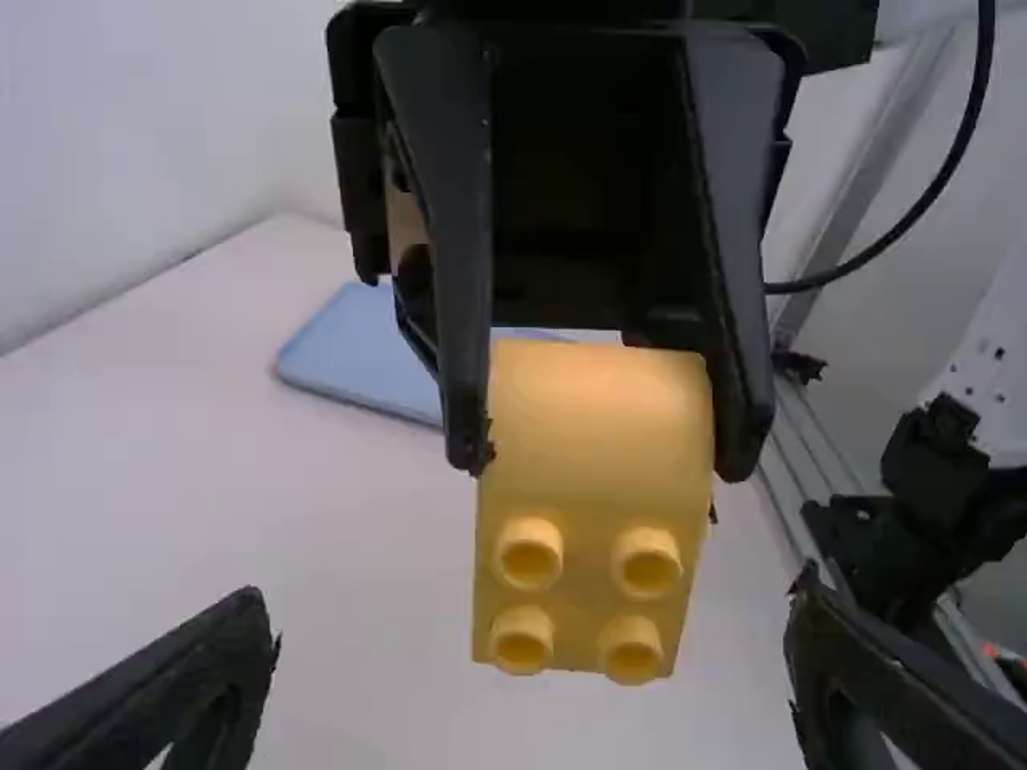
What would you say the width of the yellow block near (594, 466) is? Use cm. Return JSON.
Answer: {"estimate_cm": 3.1}
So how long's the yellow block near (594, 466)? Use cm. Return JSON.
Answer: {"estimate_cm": 4.9}
